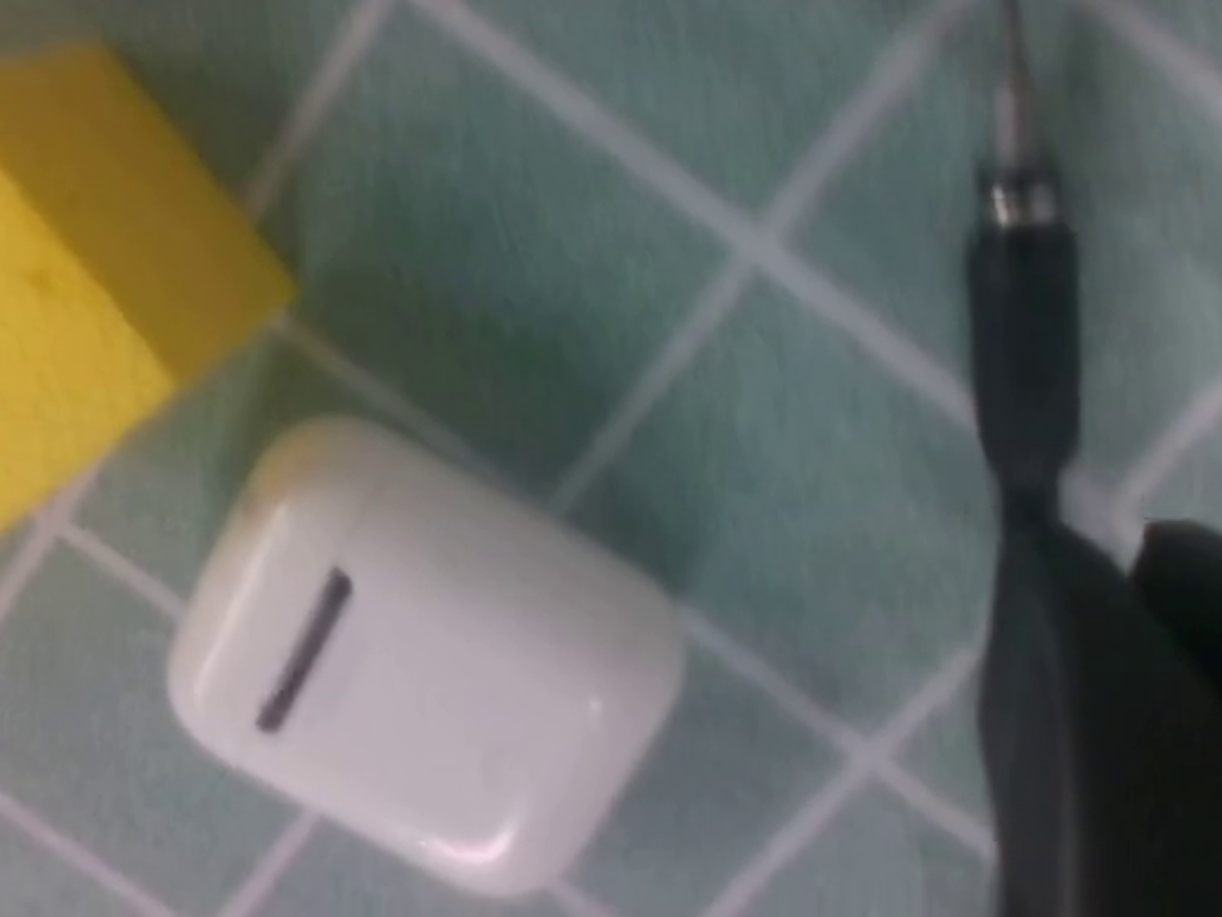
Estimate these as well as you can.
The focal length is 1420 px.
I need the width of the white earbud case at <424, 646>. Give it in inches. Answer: 2.3 inches
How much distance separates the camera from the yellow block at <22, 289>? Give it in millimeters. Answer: 155 millimeters
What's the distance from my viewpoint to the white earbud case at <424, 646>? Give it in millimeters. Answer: 171 millimeters
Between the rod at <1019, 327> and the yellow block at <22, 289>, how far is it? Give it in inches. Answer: 4.5 inches
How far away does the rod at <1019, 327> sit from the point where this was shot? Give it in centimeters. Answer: 17.1 centimeters
